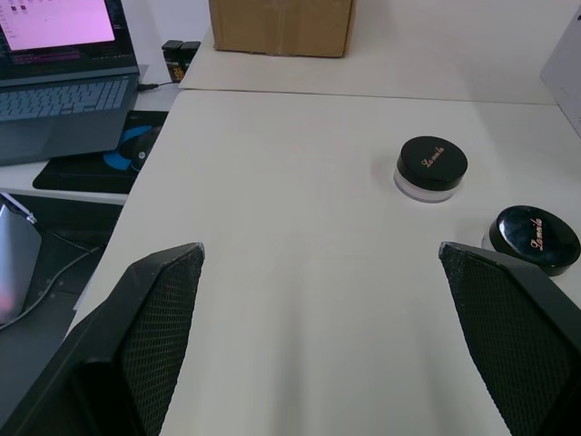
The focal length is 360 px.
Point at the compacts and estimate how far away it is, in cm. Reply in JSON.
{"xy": [433, 168], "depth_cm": 27.2}
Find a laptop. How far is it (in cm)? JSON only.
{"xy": [64, 83], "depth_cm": 68.5}
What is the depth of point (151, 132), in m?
0.586
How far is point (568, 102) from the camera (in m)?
0.352
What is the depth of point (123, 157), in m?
0.553
